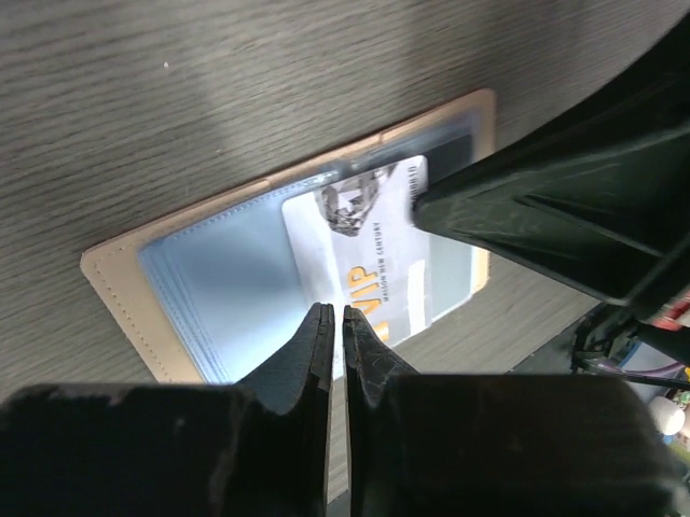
The scene depth at the surface at (381, 71) is 5 in.
The surface at (626, 313) has a depth from the camera of 15 in.
Comparing the surface at (353, 136) with the surface at (603, 389), the nearer to the camera is the surface at (603, 389).
The camera is separated from the surface at (124, 215) by 5 in.
The surface at (636, 141) lies at roughly 5 in from the camera.
From the lens, the surface at (9, 229) is about 4 in away.
